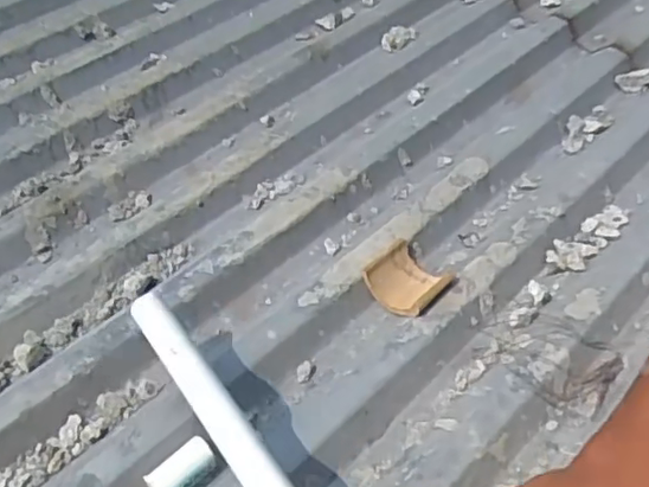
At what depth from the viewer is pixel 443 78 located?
81.8cm

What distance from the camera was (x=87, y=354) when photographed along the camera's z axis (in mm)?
530

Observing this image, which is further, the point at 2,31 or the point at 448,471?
the point at 2,31

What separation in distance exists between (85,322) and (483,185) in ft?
1.31

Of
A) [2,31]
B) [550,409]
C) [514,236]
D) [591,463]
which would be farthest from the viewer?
[2,31]

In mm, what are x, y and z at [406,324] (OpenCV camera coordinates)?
(68, 67, 577)

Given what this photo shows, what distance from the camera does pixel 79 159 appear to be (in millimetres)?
702

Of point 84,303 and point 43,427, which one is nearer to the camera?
point 43,427

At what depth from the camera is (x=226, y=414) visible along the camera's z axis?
45.2 centimetres

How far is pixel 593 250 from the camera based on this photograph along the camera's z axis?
25.90 inches

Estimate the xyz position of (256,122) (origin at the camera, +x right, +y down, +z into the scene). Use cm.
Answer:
(-7.5, -13.3, 75.7)

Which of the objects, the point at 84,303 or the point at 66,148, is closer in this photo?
the point at 84,303

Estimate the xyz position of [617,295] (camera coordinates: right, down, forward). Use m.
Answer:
(0.252, 0.045, 0.611)

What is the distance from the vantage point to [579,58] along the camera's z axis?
2.830 feet

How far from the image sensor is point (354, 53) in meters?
0.83

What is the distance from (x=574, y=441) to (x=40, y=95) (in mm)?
625

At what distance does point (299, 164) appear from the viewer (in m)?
0.72

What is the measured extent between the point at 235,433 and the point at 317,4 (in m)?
0.62

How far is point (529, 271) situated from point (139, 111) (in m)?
0.44

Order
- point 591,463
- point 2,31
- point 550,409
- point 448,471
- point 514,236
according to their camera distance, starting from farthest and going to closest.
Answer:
1. point 2,31
2. point 514,236
3. point 550,409
4. point 448,471
5. point 591,463

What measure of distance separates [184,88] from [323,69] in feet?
0.53

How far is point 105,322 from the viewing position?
0.56 m

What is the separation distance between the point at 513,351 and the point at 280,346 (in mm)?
190
